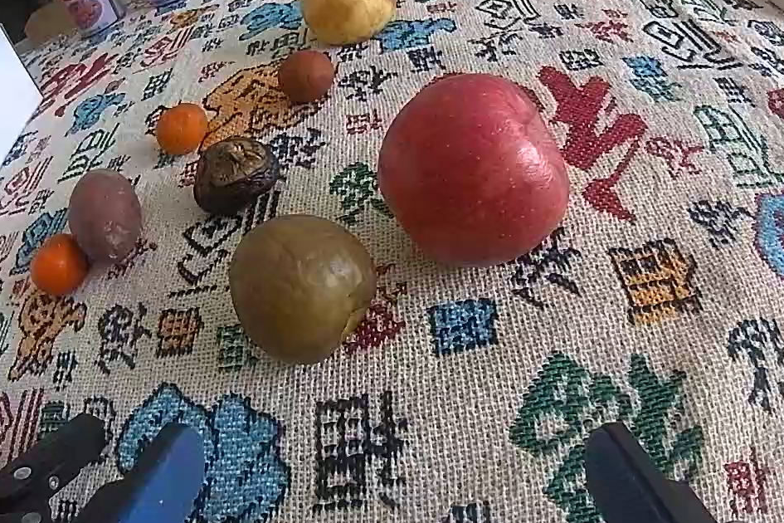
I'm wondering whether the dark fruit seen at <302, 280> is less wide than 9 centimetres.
Yes.
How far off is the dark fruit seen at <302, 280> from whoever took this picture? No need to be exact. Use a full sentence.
Looking through the camera, the dark fruit seen at <302, 280> is about 15 centimetres away.
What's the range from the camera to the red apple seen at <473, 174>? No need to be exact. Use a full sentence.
The red apple seen at <473, 174> has a depth from the camera of 15 centimetres.
